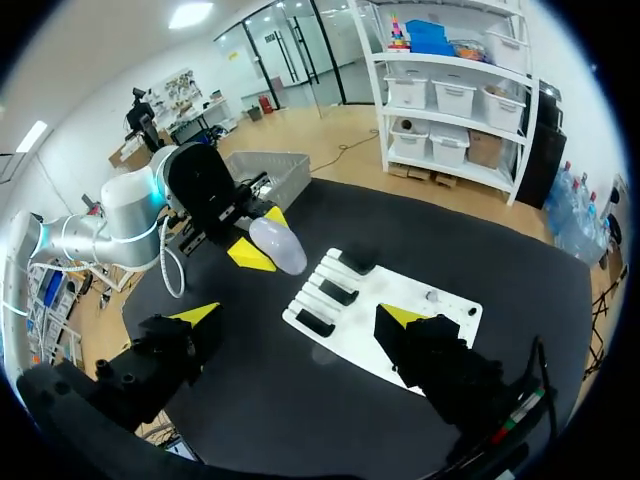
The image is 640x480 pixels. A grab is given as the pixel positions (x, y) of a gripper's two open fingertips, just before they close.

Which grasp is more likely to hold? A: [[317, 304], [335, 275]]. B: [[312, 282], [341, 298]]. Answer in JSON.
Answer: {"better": "A", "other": "finger_hits_object"}

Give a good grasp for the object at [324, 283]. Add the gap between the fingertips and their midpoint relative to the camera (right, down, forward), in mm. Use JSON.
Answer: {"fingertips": [[332, 307], [346, 286]], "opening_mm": 41, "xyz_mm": [51, 99, 317]}

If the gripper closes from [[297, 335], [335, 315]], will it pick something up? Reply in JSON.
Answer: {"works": true}

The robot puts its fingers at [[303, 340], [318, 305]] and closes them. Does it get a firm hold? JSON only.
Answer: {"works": true}

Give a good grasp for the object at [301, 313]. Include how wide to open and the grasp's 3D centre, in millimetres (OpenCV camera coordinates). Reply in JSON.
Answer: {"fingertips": [[309, 338], [325, 315]], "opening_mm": 42, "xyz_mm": [16, 140, 294]}

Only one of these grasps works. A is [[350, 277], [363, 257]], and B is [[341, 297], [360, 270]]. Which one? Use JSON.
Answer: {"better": "A", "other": "finger_hits_object"}

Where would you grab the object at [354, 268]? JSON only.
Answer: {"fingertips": [[347, 278], [365, 256]]}

